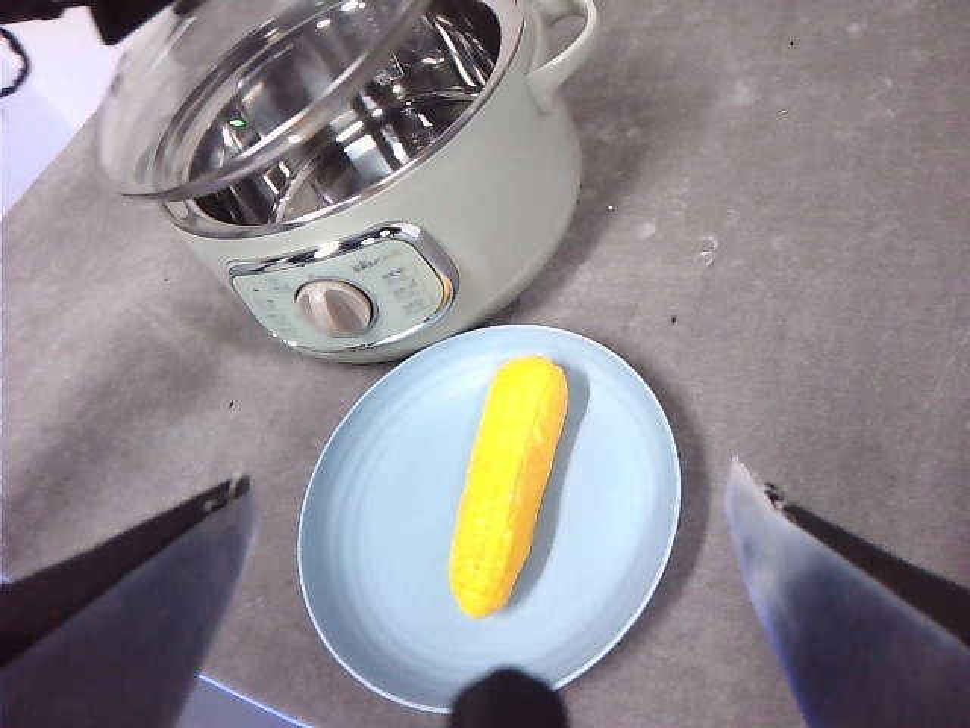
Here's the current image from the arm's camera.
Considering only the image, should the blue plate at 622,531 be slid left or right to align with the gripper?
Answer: left
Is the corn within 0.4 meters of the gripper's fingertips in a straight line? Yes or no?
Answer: yes
